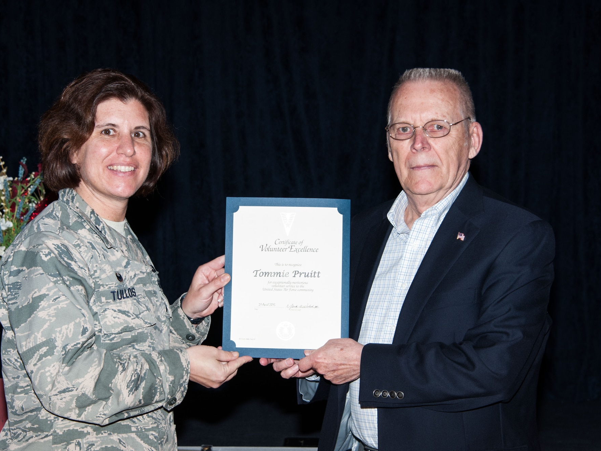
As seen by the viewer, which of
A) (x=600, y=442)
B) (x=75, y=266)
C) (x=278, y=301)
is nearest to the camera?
(x=75, y=266)

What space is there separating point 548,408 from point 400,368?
381 cm

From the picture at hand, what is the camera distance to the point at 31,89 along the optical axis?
5033 millimetres

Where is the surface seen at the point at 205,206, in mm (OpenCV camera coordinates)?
(-858, -167, 5039)

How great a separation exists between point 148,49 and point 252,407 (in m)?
3.29

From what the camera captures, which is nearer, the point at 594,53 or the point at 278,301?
the point at 278,301

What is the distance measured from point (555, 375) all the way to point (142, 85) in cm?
451

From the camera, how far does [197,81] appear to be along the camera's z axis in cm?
496

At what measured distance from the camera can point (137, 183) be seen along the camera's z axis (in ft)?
6.67

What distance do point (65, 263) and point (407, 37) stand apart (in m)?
4.06

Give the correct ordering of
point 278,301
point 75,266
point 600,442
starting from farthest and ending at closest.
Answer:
point 600,442 > point 278,301 > point 75,266

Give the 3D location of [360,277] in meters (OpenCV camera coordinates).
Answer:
(0.23, 0.21, 2.20)

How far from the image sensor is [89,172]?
1.94 metres

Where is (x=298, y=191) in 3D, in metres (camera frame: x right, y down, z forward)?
(-0.02, -0.31, 5.04)

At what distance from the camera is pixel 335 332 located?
2.04 meters

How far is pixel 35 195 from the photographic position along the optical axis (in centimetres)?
306

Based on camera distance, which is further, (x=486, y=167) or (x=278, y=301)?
(x=486, y=167)

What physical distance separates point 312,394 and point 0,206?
207cm

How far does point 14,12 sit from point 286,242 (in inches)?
170

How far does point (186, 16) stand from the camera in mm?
4934

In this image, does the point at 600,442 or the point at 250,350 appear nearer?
the point at 250,350

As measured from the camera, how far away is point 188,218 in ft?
16.6

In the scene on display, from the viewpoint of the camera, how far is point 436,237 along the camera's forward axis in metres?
1.97
